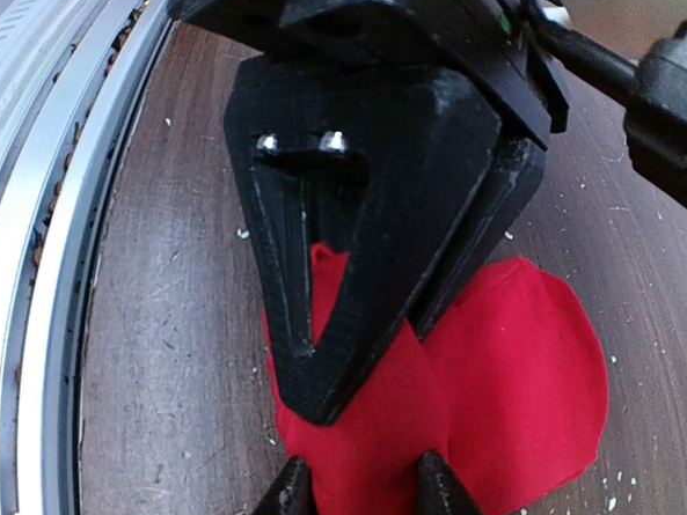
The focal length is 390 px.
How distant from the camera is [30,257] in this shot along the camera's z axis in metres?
0.11

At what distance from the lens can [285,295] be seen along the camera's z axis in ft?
0.28

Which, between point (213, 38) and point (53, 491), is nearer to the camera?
point (53, 491)

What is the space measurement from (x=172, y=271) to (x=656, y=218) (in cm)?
25.5

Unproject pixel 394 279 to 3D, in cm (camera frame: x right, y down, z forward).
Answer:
(0.9, 0.4, 6.8)

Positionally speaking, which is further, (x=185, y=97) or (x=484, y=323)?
(x=185, y=97)

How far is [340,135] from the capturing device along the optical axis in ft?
0.22

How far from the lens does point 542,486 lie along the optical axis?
10.1 centimetres

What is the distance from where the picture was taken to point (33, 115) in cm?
13.8

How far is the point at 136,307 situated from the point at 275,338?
5.6cm

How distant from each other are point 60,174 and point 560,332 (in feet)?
0.67

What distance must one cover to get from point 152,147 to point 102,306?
0.07 metres

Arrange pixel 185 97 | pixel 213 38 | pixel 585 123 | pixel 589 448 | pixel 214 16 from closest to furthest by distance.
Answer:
pixel 214 16, pixel 589 448, pixel 185 97, pixel 213 38, pixel 585 123

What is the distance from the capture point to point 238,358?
0.372ft

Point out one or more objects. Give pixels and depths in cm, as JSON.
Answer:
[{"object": "sock", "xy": [517, 369], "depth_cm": 11.8}]

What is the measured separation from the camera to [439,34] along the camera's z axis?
0.155 ft

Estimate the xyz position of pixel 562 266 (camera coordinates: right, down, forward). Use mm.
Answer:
(94, 4, 152)

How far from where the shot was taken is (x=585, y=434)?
11.1 cm
